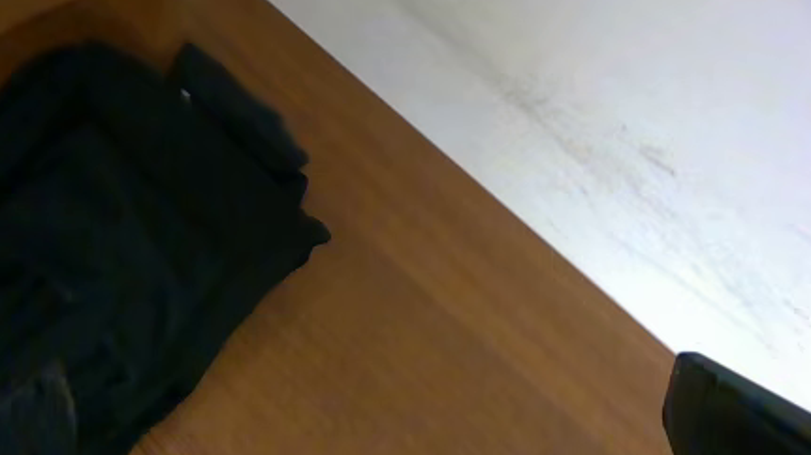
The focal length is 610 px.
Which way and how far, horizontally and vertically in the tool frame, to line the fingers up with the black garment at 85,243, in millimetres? Left 199 mm, then down 157 mm
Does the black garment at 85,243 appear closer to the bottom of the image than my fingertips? No
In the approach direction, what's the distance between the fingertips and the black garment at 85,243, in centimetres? 28.6 cm
